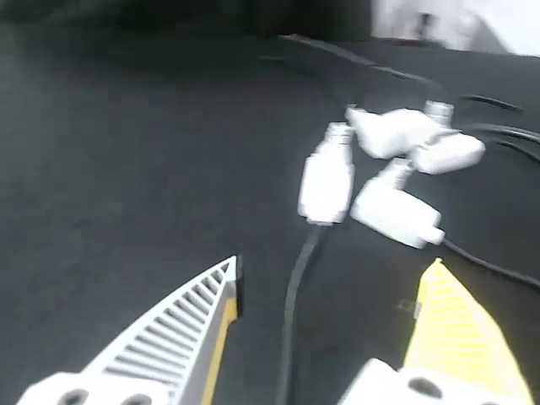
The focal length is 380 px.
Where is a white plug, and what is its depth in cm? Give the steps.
Position in the image: (329, 169)
Endpoints: (304, 169), (353, 177)
Span in the image = sqrt((353 - 304)^2 + (177 - 169)^2) = 50 px
Physical span: about 3.7 cm
Distance from the camera = focal length * physical span / span in the image = 380 * 3.7 / 50 = 28.1 cm
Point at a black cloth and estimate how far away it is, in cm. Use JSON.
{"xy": [154, 152], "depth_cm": 30.3}
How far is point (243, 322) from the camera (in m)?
0.230
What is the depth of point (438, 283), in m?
0.117
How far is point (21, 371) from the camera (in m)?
0.209
